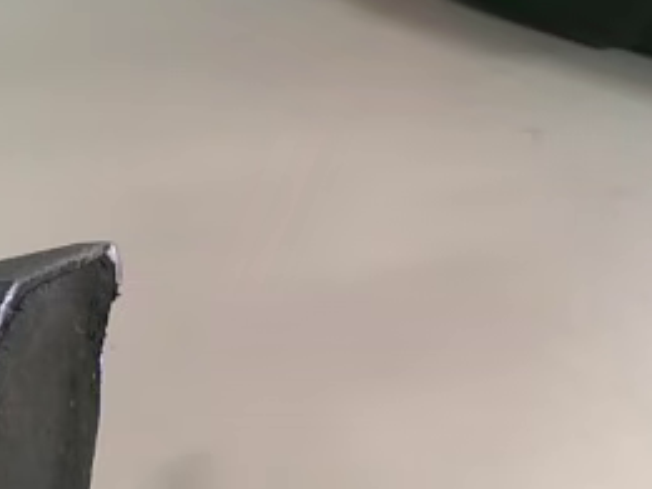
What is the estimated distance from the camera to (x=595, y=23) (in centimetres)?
20.8

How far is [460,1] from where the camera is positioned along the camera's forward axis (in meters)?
0.218

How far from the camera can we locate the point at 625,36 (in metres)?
0.211

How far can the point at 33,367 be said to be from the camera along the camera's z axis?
7.9cm

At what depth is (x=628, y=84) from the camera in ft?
0.714

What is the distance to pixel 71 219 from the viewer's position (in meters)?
0.158

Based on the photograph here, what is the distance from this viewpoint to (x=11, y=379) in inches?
2.88
